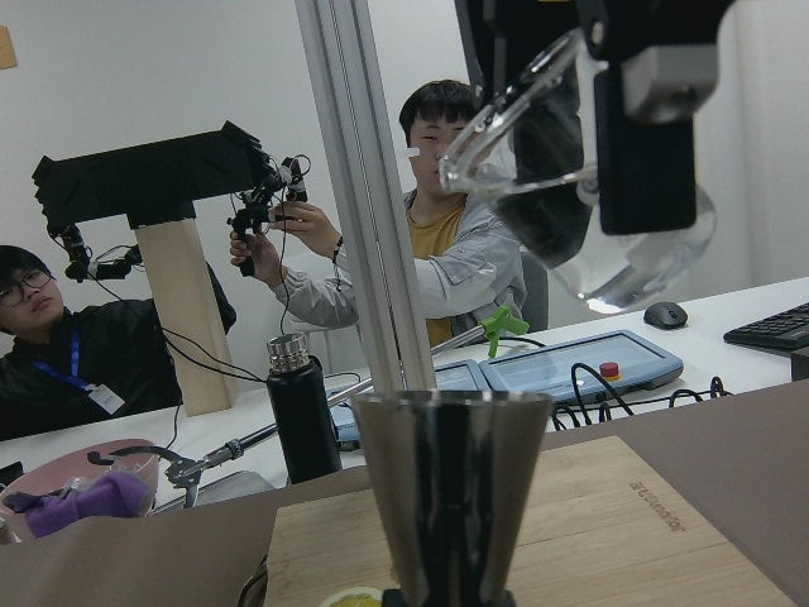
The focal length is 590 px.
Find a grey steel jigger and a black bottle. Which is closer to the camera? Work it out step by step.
Grey steel jigger: pixel (450, 455), depth: about 11.4 cm
Black bottle: pixel (296, 386), depth: about 72.5 cm
Depths: 11.4 < 72.5
Closer to the camera: grey steel jigger
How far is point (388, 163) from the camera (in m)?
0.536
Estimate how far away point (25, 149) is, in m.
2.272
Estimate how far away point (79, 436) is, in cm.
121.9
